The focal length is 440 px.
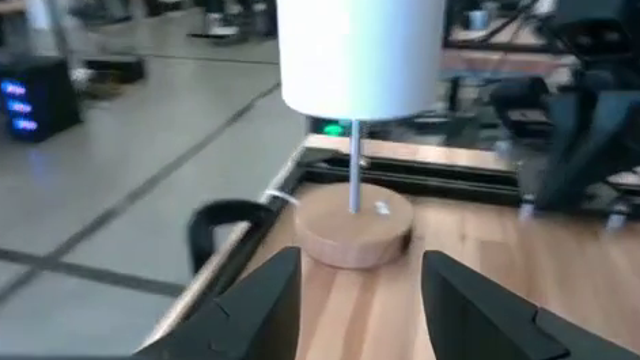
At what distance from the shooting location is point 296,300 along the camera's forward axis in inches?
3.66

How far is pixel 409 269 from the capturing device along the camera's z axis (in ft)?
1.544

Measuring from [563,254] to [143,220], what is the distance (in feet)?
6.630

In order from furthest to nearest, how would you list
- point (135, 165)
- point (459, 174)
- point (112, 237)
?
1. point (135, 165)
2. point (112, 237)
3. point (459, 174)

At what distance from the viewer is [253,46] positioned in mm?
5599

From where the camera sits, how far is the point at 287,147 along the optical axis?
296.6 centimetres

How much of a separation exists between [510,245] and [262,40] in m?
5.722

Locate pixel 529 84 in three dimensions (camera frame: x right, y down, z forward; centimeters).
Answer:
(16.8, -7.6, 35.0)

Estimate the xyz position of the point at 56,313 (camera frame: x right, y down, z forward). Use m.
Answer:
(-0.957, 0.484, 1.592)

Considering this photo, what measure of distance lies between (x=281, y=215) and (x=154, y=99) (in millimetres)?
3770

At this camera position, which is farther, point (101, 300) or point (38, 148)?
point (38, 148)

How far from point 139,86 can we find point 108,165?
1.883 meters

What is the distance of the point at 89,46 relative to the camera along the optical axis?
462.4 centimetres

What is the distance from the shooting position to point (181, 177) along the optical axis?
2588 mm

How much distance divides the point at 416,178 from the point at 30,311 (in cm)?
161.2

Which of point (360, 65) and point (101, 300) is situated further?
point (101, 300)

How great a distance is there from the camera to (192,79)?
460.3cm

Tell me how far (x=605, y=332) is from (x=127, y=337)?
1.485 meters

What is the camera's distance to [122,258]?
1884 millimetres

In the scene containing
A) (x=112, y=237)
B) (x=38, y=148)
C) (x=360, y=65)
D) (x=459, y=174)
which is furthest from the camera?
(x=38, y=148)

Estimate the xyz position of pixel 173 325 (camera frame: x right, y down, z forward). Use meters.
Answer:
(-0.129, 0.129, 0.386)

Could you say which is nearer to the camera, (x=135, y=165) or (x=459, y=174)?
(x=459, y=174)

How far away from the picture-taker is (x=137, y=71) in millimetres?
4440
